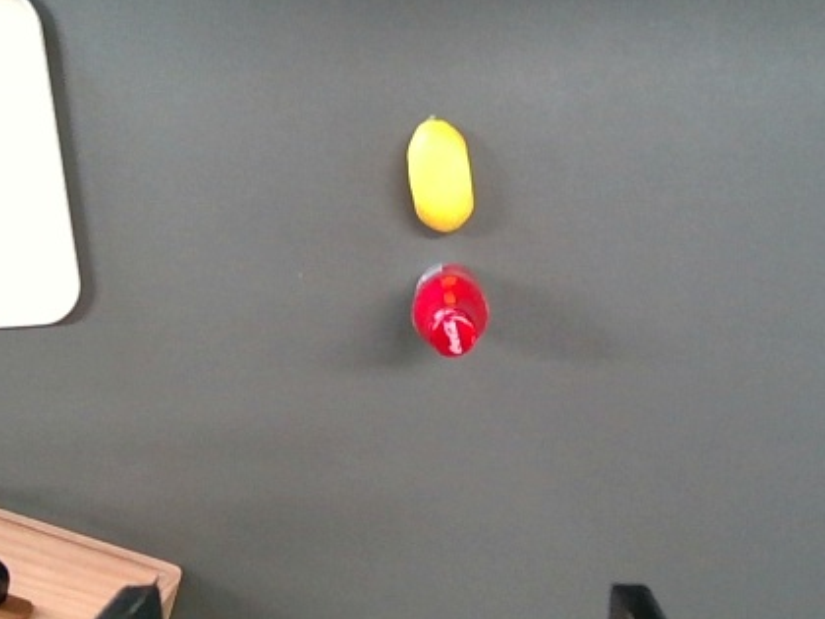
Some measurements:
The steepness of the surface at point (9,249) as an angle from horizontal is 1 degree.
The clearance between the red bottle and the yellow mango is 29 mm.
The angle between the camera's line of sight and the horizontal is 83 degrees.
